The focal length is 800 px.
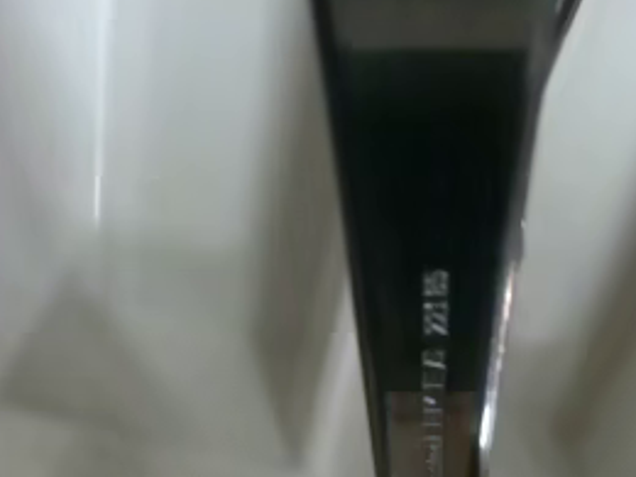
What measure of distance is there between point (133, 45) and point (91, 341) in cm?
9.5

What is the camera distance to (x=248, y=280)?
10.40 inches

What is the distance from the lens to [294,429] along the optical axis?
243 millimetres

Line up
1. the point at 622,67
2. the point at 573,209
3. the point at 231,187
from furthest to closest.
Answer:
1. the point at 231,187
2. the point at 573,209
3. the point at 622,67

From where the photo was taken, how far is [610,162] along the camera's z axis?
0.218m

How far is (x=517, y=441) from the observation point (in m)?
0.262

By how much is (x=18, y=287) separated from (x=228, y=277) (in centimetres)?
6.2

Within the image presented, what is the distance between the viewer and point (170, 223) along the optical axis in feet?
0.859

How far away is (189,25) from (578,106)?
0.109m

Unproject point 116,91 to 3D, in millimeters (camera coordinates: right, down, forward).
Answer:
(-58, -42, 246)

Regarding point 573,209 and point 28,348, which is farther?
point 28,348

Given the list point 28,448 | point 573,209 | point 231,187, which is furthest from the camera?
point 28,448

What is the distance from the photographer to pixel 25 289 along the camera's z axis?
0.811 ft

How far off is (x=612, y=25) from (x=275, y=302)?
134 millimetres

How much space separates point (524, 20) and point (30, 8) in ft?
0.604

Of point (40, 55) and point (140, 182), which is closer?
point (40, 55)

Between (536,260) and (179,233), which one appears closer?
(536,260)

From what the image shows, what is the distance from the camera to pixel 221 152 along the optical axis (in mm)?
245

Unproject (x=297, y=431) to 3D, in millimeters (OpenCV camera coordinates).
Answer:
(-6, 59, 242)

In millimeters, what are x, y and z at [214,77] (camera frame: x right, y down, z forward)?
(-28, -45, 234)

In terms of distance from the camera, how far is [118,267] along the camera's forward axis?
0.273 metres

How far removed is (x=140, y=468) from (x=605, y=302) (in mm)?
196

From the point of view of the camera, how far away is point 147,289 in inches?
10.84
